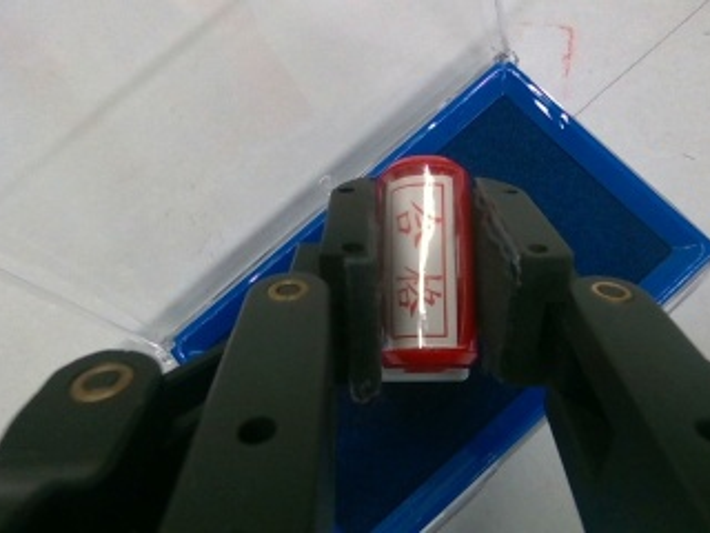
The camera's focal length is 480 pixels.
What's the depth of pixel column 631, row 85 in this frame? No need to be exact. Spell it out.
Fifteen centimetres.
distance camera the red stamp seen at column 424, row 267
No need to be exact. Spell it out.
Ten centimetres.
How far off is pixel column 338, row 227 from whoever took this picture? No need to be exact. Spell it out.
Nine centimetres.
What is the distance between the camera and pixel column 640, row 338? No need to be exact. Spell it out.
Seven centimetres.
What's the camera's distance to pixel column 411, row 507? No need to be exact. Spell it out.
Twelve centimetres.
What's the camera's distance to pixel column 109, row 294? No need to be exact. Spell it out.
Seventeen centimetres.
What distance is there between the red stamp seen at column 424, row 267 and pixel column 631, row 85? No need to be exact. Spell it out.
Eleven centimetres.
